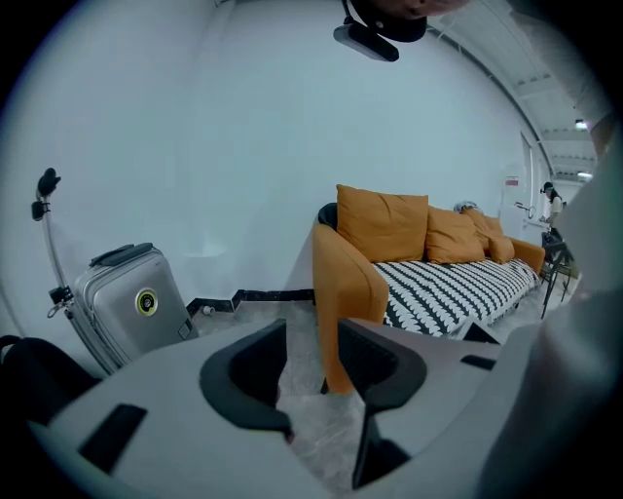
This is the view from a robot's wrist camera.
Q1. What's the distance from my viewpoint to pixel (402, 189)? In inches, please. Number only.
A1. 27.5

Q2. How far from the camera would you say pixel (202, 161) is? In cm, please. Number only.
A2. 58.2

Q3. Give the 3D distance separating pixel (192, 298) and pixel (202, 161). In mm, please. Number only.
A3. 805

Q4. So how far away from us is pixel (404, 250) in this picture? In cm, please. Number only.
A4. 58.6

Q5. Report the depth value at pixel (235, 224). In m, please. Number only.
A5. 0.708

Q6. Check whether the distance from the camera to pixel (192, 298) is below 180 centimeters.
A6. Yes

